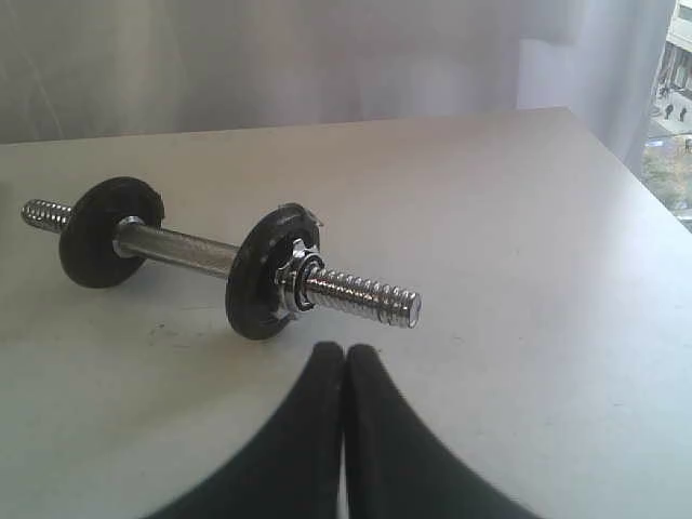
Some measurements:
- Give me the difference in range between pixel [110, 53] and the point at [300, 277], the first being farther. (in centimetres) Just the number.
= 37
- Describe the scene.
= A dumbbell with a chrome bar and two black weight plates lies on a plain, pale tabletop. Dark gripper fingers reach in from the bottom of the view. A pale, hazy surface stands behind the table, and a bit of the outdoors shows at the right edge.
- Verify: pixel [506, 43] has smaller depth from the camera than pixel [390, 196]. True or false?
= false
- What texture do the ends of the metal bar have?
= They have spiral screw threads.
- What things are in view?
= A dumbbell, a table, dark gripper fingers, a pale backdrop and a glimpse of the outdoors.
